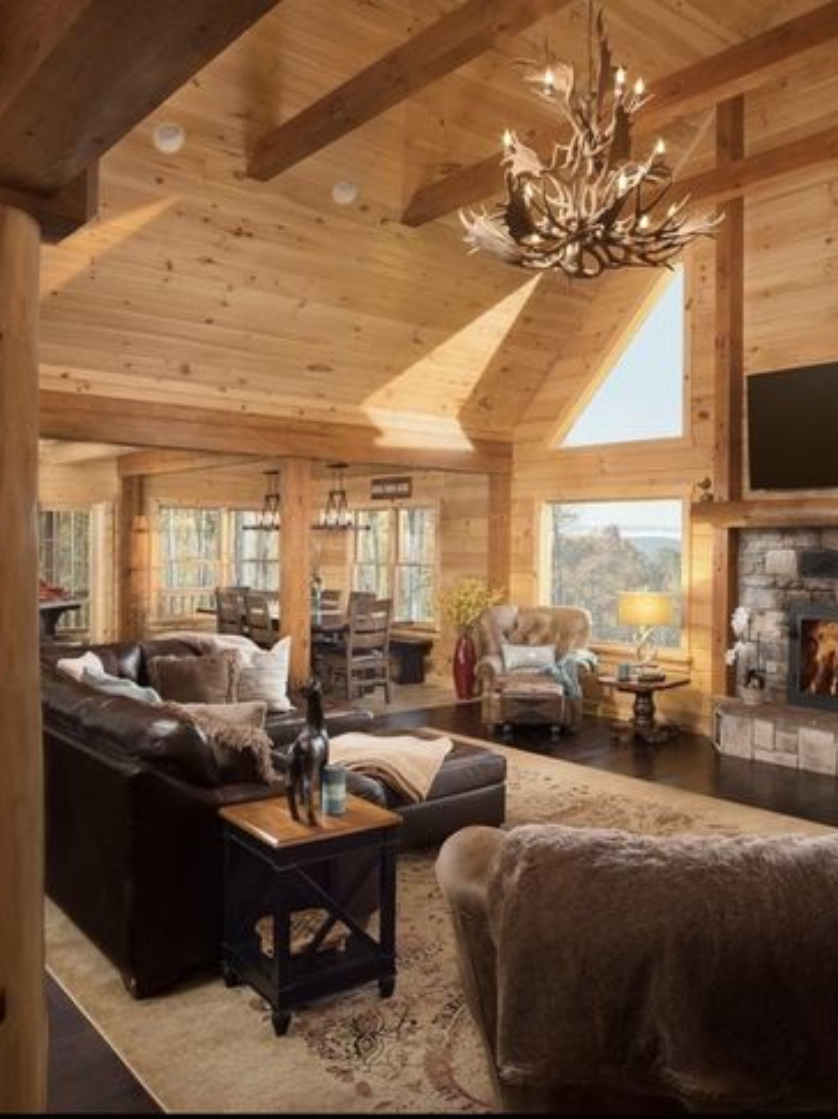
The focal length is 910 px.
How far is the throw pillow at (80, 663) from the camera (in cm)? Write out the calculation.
Opposite edges: (56, 665), (104, 665)
Actual size ≈ 25.9 cm
Size in pixels = 104 - 56 = 48 px
Distance = focal length · actual size / size in pixels = 910 · 25.9 / 48 = 491.0 cm
